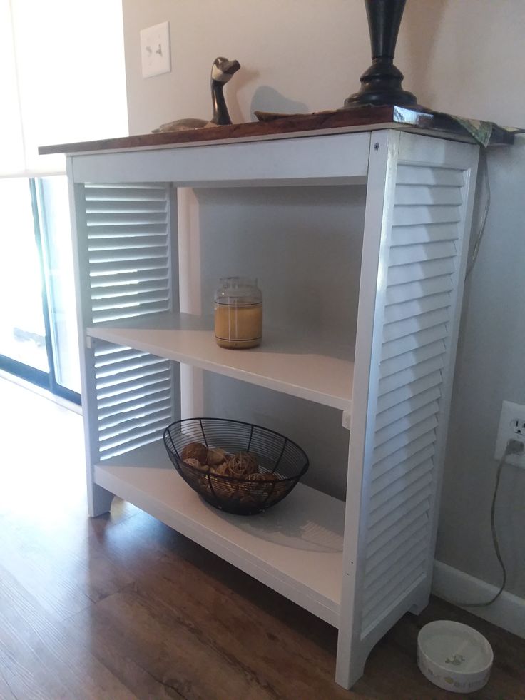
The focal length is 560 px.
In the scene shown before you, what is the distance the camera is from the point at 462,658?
39.5 inches

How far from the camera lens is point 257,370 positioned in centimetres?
99

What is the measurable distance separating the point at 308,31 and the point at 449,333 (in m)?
0.68

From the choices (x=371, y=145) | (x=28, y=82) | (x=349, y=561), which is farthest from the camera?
(x=28, y=82)

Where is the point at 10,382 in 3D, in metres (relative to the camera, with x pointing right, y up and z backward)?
(-1.13, -0.14, -2.50)

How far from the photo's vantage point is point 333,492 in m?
1.32

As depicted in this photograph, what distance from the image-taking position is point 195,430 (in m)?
1.54

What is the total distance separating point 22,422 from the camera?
2047 millimetres

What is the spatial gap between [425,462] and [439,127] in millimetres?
584

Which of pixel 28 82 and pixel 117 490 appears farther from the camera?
pixel 28 82

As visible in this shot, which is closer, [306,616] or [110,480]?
[306,616]

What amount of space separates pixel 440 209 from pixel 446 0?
0.38 meters

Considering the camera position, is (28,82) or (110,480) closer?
(110,480)

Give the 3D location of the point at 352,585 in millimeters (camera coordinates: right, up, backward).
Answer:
(145, -378, -896)

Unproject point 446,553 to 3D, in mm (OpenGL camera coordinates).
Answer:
(389, -429, -1177)

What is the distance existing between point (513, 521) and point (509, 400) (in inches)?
9.4

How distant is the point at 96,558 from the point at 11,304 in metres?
1.73

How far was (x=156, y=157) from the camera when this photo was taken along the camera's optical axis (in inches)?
41.3

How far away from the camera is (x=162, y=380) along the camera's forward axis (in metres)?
1.57

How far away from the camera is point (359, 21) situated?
3.49ft

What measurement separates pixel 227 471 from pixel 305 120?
2.39 ft

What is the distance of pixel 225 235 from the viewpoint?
1406mm

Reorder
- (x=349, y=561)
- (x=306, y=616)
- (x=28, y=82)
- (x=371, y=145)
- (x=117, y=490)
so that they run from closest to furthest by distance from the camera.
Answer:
(x=371, y=145)
(x=349, y=561)
(x=306, y=616)
(x=117, y=490)
(x=28, y=82)
